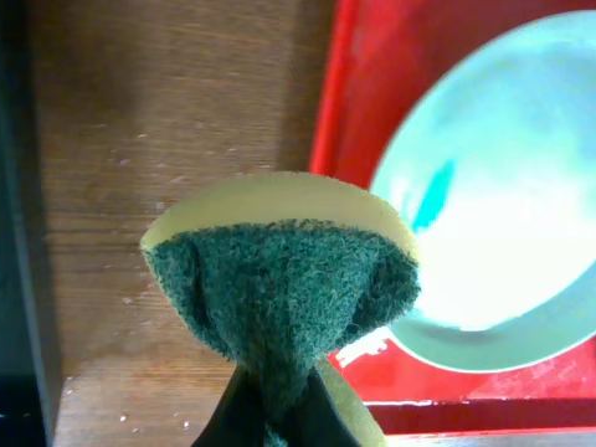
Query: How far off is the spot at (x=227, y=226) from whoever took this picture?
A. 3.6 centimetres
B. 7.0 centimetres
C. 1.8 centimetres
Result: B
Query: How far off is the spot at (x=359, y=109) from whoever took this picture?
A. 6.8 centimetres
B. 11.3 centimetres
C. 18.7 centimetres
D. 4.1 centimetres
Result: C
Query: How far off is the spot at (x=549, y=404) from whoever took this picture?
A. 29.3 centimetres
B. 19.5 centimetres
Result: A
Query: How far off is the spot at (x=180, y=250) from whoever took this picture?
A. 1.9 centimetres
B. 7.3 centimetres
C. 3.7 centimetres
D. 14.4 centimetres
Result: B
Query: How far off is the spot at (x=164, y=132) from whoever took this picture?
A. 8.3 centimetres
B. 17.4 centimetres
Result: B
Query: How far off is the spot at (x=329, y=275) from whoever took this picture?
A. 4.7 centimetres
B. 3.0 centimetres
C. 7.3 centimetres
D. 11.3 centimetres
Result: C
